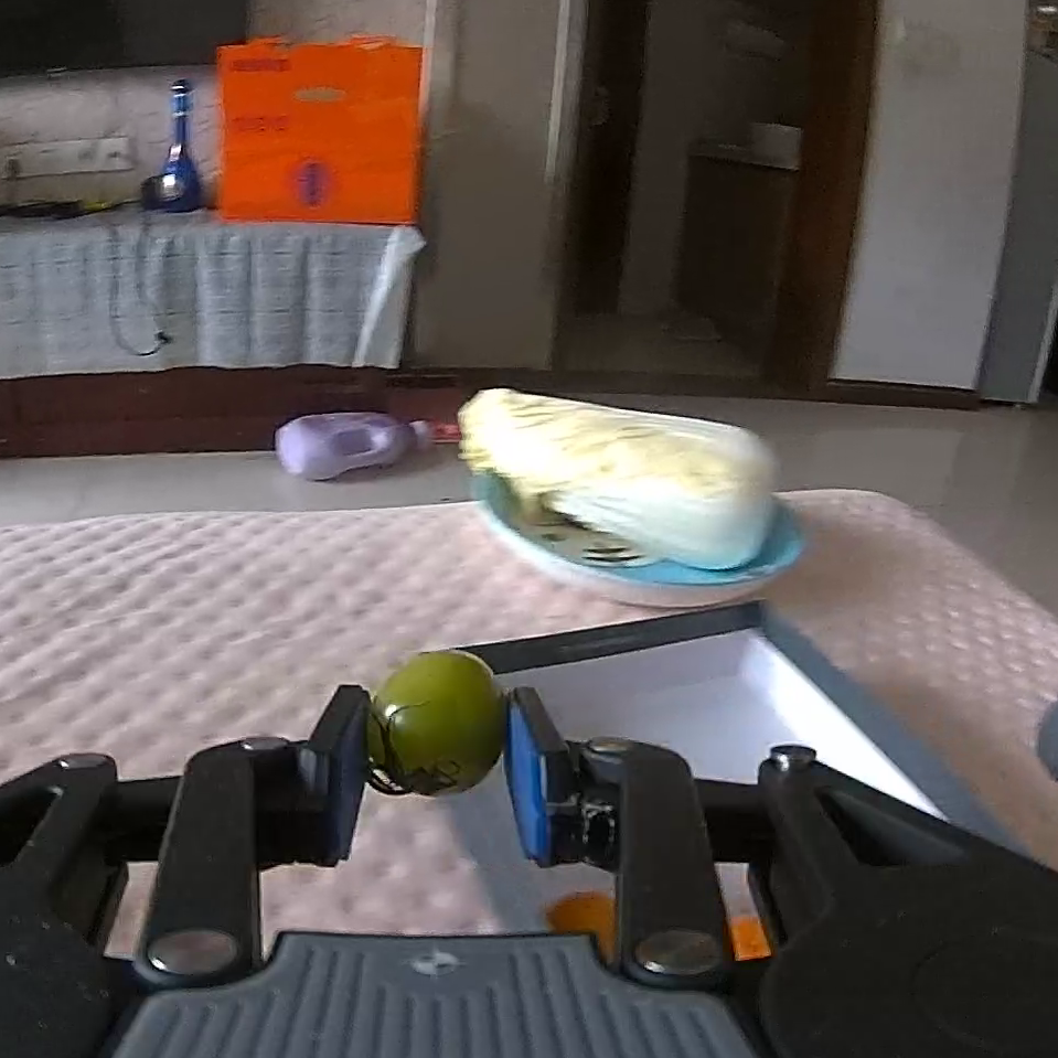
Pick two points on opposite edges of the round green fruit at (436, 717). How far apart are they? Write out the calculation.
Real size ~ 2.8 cm
Edges: (436, 652), (436, 795)
Size in pixels = 795 - 652 = 143 px
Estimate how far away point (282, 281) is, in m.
1.608
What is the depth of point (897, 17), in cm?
195.4
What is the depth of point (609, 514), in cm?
46.6
